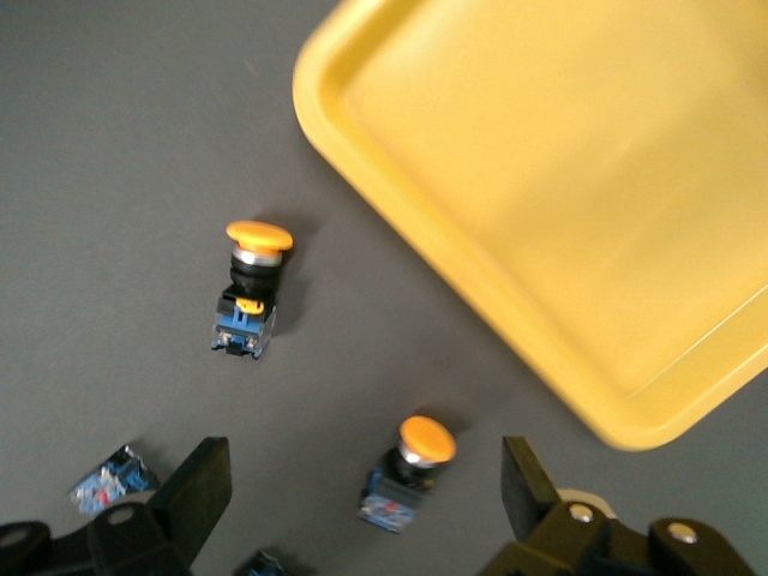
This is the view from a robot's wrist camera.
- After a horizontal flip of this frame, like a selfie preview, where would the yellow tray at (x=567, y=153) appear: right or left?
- left
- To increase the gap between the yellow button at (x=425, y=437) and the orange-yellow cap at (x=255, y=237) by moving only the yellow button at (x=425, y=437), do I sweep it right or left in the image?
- right
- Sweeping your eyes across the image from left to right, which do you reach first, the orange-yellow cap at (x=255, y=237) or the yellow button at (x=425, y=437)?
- the orange-yellow cap
